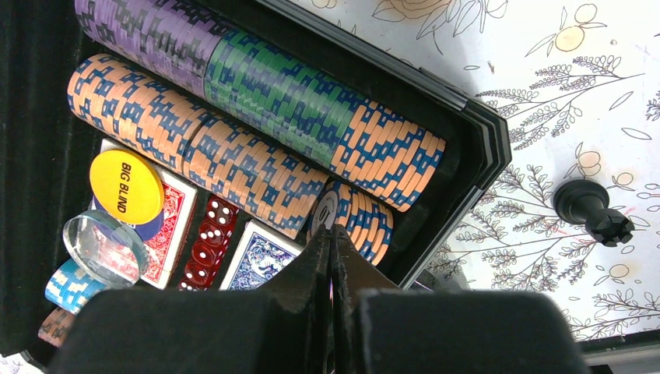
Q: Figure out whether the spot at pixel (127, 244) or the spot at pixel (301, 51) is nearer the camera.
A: the spot at pixel (301, 51)
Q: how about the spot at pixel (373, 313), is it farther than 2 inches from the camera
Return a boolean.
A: false
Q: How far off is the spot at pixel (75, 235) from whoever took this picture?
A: 8.6 inches
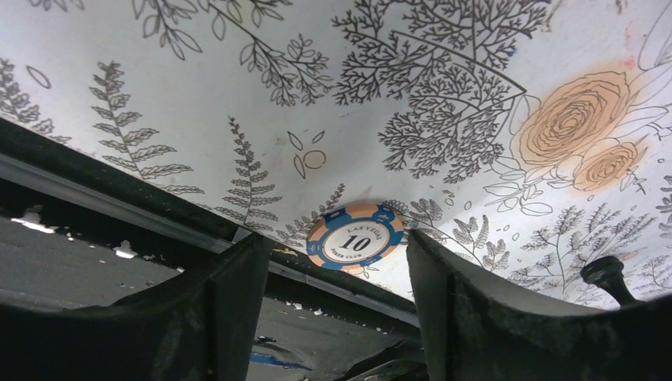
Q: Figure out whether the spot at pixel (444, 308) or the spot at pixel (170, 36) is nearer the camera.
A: the spot at pixel (170, 36)
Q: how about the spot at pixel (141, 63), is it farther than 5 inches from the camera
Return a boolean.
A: false
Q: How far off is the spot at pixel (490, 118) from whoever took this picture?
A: 4.3 inches
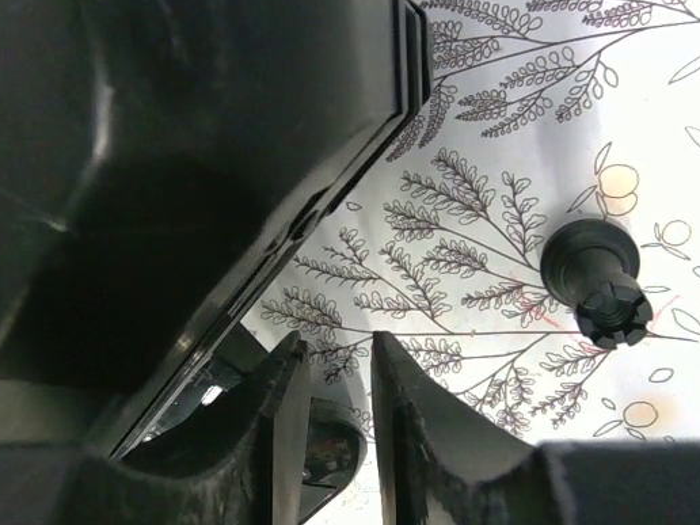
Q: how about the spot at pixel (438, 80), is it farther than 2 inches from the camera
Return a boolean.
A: true
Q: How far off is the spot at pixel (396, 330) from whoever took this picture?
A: 6.9 inches
